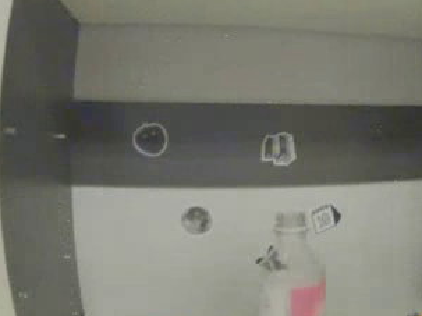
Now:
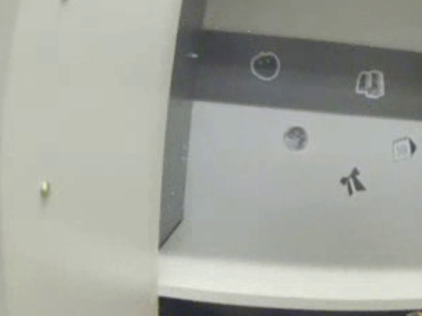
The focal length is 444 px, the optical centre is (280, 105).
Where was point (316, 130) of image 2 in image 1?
[220, 208]
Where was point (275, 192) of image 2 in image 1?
[181, 284]
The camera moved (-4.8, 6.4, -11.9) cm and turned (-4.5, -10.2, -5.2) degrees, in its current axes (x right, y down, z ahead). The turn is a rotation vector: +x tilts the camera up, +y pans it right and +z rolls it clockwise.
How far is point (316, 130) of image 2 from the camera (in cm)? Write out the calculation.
Match in image 1: (220, 208)
Lens distortion: too large to triangulate
Estimated depth ~ 72.7 cm
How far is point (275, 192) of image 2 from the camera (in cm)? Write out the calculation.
Match in image 1: (181, 284)
Lens distortion: too large to triangulate
Estimated depth ~ 72.2 cm
